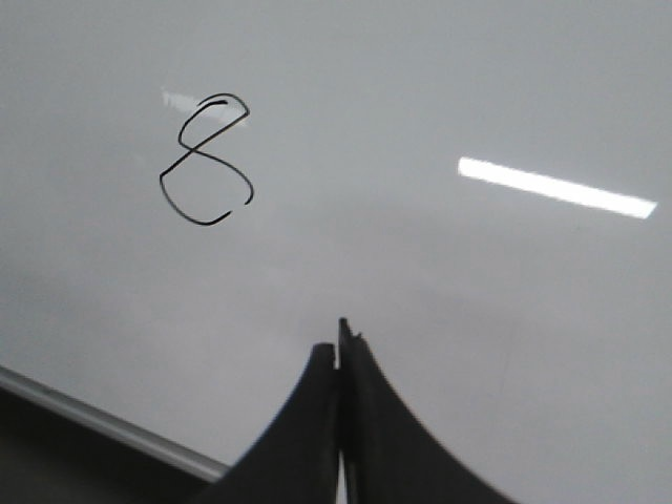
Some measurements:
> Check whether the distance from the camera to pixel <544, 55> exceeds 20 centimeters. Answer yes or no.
Yes.
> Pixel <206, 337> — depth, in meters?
Approx. 0.41 meters.
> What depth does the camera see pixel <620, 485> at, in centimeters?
Approx. 33 centimeters.
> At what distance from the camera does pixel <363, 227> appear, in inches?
Approx. 14 inches.
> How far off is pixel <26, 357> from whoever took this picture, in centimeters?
Approx. 47 centimeters.
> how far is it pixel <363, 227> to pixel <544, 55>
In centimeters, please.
Approx. 16 centimeters.
